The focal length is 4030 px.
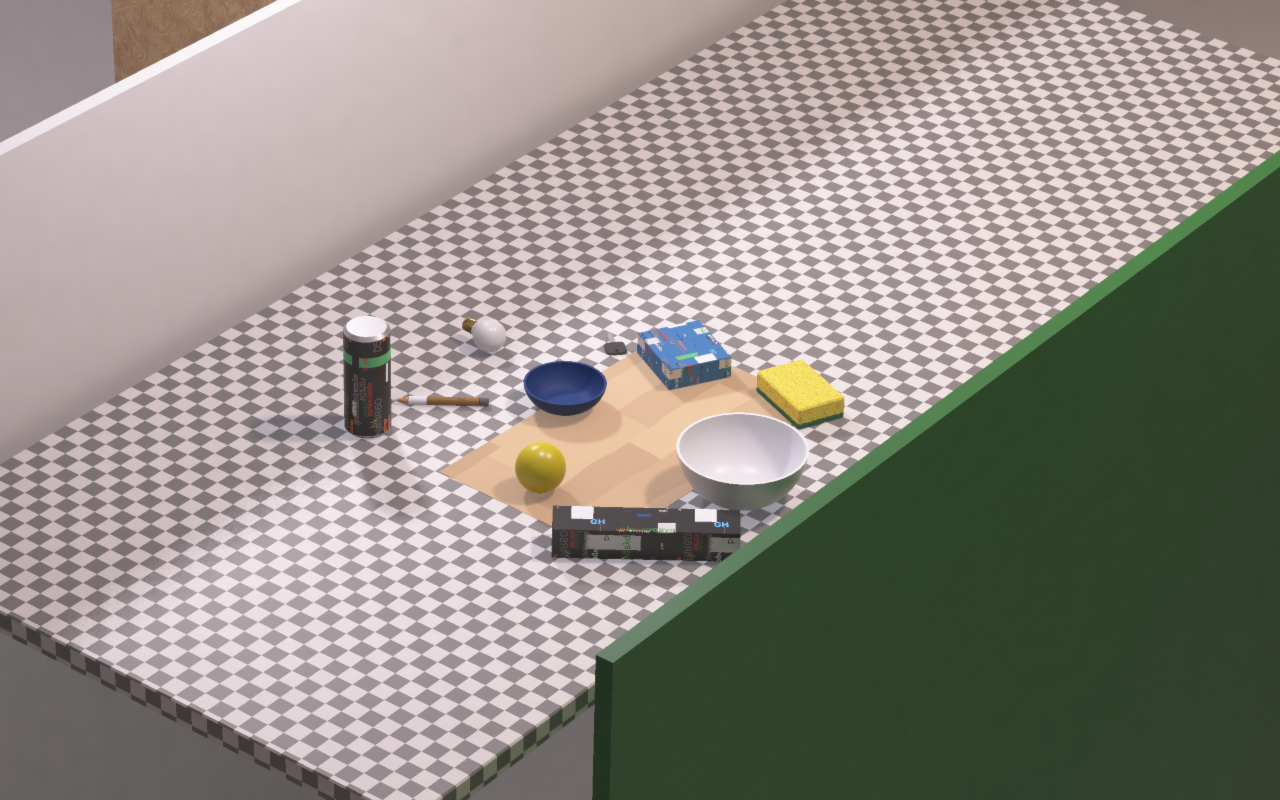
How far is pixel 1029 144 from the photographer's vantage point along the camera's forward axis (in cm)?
518.0

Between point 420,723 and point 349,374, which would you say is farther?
point 349,374

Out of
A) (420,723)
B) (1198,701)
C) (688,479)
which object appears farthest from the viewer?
(1198,701)

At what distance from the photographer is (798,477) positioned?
14.489 ft

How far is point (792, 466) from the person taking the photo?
14.669 feet

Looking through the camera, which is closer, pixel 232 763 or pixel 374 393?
pixel 374 393

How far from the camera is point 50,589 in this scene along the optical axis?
14.051ft

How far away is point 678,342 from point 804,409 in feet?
0.647

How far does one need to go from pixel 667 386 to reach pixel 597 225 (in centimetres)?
38.8

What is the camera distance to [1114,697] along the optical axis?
182.52 inches

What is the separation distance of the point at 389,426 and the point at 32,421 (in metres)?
0.402

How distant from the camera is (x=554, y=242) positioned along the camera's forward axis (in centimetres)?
493.6

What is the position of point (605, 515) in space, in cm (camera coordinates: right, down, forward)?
(-3.7, 12.5, 436.2)

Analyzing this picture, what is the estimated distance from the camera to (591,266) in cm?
488.9

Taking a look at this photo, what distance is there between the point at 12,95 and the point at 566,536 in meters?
3.107

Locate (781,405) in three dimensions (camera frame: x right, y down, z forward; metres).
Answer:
(0.162, 0.006, 4.606)

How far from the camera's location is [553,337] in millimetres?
4746
